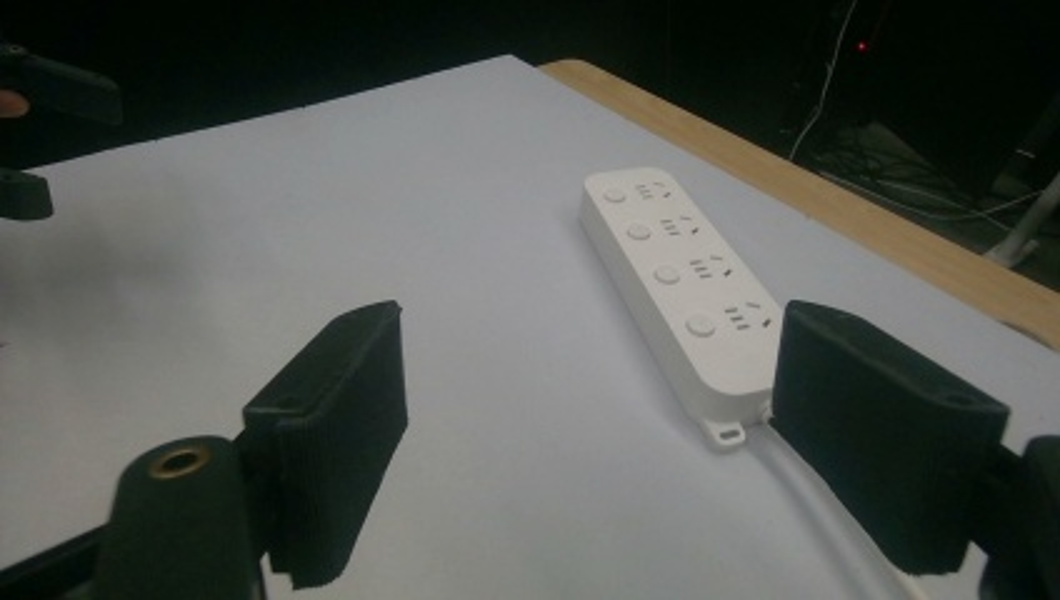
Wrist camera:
- would the strip at (681, 293) be more than 3 cm across
Return JSON.
- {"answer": true}
